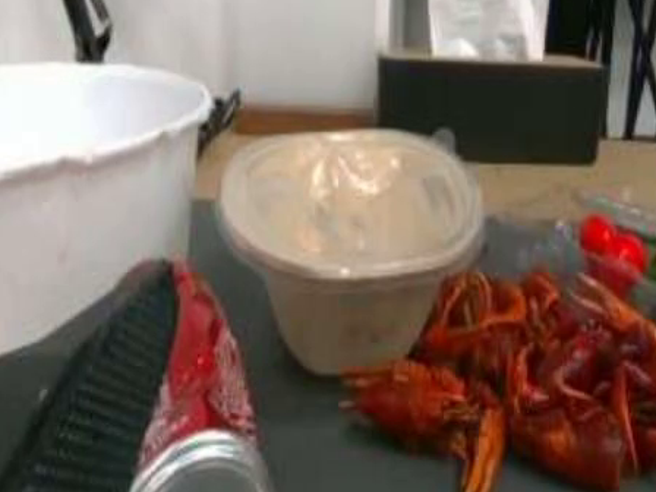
Operator: Is the surface at (602, 91) more in the foreground than the surface at (555, 404)? Yes or no?
Robot: no
Operator: From the camera, how far is the surface at (406, 481)?
Robot: 31.6 centimeters
Operator: How distant is the surface at (406, 481) from the surface at (353, 456)?
Robot: 2.8 centimeters
Operator: If you measured from the camera, how much farther would the surface at (274, 283) be than the surface at (232, 454)?
Robot: 9.6 centimeters
Operator: Has the surface at (87, 472) got more than 6 centimeters of space between it and the camera? Yes or no?
Robot: yes
Operator: how far away is the surface at (353, 456) from the camera in this shot
Robot: 33.3 centimeters
